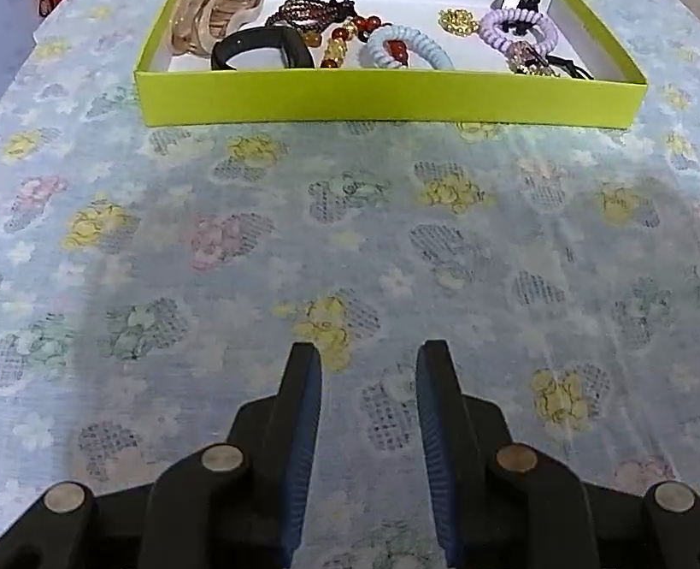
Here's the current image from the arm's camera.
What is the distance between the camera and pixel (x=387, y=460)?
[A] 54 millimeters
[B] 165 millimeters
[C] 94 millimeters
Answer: B
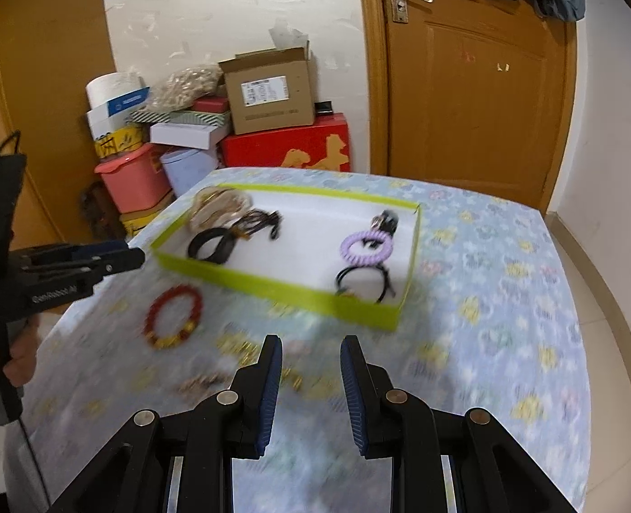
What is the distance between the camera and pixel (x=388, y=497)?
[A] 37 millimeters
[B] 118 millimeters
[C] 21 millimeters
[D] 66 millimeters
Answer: B
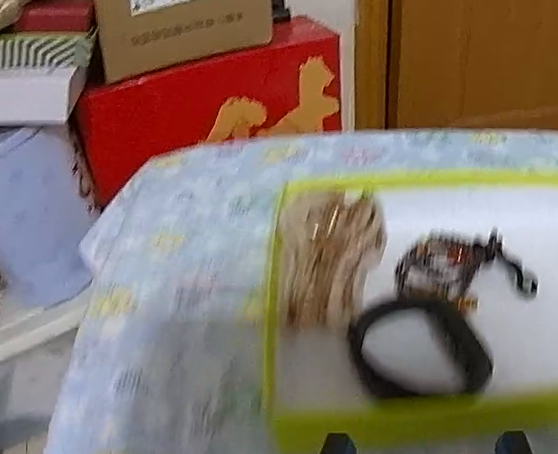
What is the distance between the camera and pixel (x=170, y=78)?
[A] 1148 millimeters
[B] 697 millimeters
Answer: B
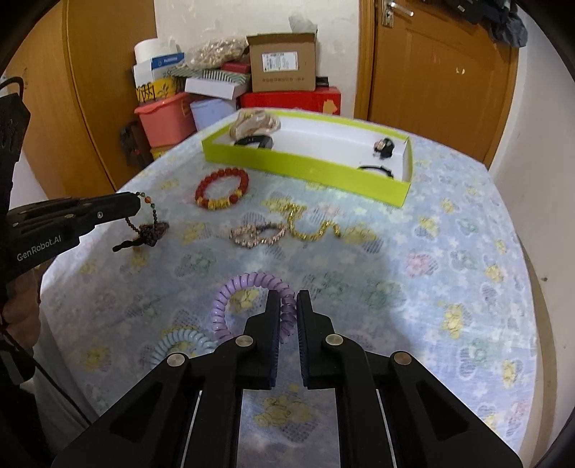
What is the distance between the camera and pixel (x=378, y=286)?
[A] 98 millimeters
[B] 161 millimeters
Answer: B
